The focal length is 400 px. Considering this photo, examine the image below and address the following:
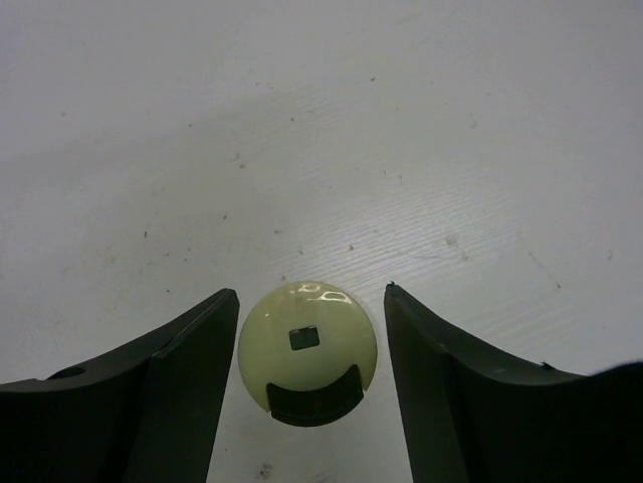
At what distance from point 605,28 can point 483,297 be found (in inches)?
8.13

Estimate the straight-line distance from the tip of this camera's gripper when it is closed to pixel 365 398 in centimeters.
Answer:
10.7

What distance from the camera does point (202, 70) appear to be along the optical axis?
276 millimetres

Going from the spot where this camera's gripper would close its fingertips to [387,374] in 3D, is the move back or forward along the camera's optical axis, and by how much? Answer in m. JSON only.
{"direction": "forward", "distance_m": 0.078}

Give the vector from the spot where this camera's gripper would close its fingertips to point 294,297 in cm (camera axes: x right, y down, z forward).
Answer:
(-0.4, -0.2, -1.8)

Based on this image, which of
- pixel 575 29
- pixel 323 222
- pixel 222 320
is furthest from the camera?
pixel 575 29

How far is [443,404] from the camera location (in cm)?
7.7

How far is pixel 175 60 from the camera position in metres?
0.279

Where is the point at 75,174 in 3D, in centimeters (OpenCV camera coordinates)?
(-16.7, -4.8, 26.4)

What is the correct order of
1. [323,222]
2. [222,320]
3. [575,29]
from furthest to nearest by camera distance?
[575,29] > [323,222] > [222,320]

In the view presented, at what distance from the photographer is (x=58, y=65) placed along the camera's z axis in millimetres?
284

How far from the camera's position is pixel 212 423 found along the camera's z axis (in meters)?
0.114

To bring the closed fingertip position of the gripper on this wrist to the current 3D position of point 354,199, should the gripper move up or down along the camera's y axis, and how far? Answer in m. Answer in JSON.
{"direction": "up", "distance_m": 0.048}

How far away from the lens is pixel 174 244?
25.0cm

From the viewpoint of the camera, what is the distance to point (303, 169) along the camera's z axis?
0.842 ft

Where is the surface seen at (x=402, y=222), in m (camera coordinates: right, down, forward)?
(0.049, -0.014, 0.246)

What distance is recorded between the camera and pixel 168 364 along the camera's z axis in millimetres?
83

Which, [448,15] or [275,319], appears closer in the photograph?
[275,319]

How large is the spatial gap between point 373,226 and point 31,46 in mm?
284

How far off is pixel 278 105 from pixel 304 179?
0.187 ft

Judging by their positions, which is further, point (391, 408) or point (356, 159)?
point (356, 159)

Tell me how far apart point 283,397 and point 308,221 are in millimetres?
138

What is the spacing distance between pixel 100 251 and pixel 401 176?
0.651ft

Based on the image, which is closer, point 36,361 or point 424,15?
point 36,361

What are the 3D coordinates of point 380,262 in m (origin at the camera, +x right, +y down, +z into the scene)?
(0.035, 0.010, 0.241)

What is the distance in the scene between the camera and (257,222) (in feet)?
0.822

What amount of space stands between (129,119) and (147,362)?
9.55 inches
